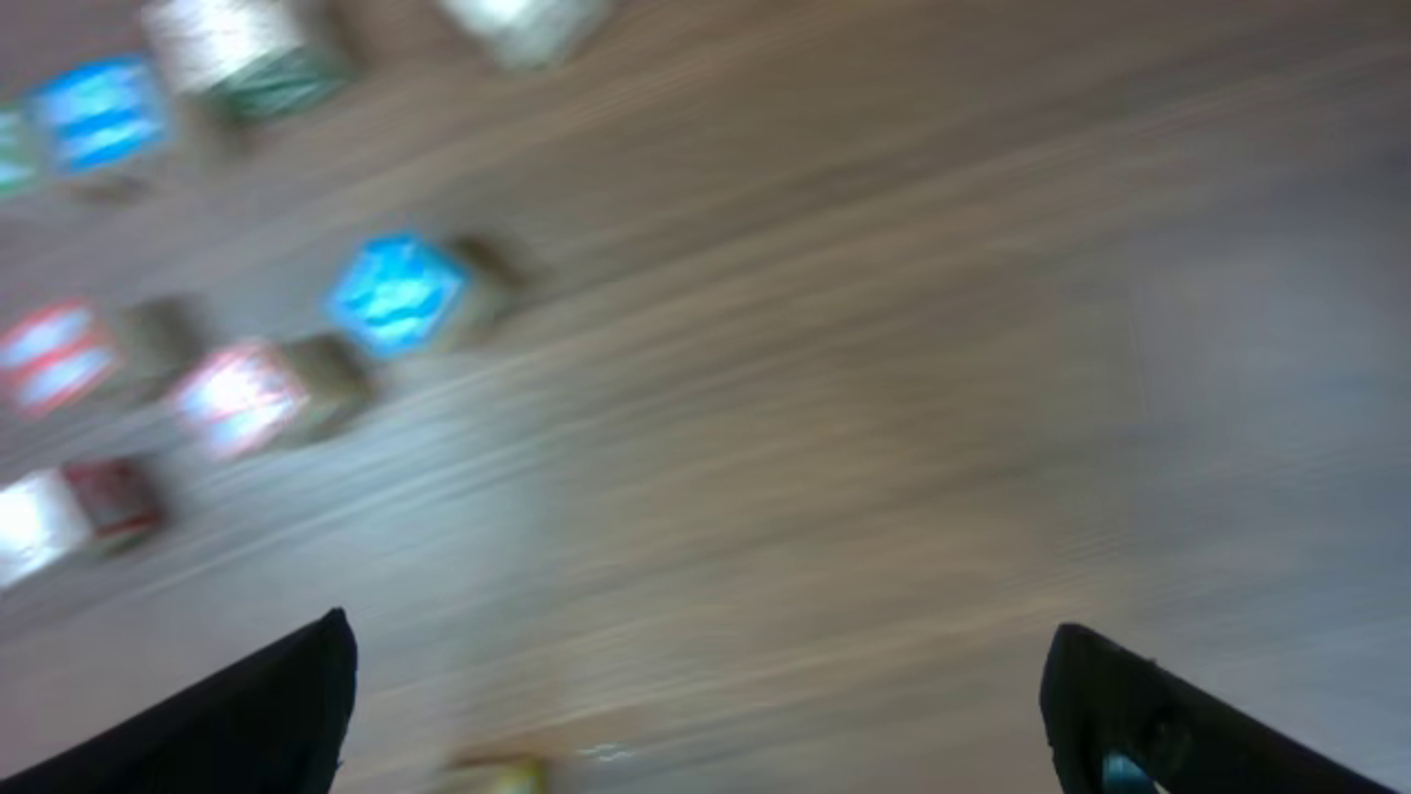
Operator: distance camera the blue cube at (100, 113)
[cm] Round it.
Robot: 24cm
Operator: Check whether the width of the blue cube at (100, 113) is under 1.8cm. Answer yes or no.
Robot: no
